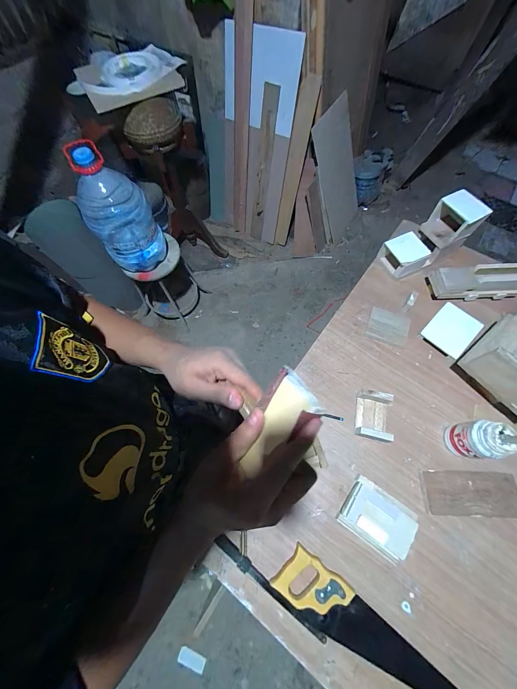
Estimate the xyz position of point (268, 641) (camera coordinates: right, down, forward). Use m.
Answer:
(0.039, 1.205, 1.037)

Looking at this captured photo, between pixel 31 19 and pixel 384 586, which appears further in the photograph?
pixel 31 19

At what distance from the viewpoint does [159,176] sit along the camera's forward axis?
1.513 m

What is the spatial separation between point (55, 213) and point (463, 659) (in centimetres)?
190.5

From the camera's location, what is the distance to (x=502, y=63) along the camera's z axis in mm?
1178

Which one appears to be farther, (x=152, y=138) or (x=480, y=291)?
(x=152, y=138)

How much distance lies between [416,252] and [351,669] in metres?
0.981

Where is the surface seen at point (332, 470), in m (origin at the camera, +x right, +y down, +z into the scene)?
(0.181, 0.310, 0.626)

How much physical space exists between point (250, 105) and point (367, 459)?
5.585 ft

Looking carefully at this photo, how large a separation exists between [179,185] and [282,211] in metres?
0.642

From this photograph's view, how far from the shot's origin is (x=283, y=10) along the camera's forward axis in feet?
3.201

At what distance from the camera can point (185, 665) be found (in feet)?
3.314

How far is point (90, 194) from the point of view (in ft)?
2.749

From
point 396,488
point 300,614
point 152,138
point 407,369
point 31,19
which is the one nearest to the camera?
point 300,614

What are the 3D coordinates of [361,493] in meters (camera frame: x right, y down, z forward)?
(0.229, 0.332, 0.569)

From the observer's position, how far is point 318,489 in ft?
2.001

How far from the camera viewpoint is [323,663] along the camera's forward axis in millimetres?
489

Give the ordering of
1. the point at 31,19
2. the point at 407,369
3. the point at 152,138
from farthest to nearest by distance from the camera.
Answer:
the point at 31,19
the point at 152,138
the point at 407,369

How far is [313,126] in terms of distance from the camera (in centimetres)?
122.3

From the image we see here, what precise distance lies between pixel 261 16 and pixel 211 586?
7.678 feet

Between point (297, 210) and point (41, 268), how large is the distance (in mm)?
1593

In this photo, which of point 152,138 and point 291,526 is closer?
point 291,526

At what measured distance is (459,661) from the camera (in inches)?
19.12
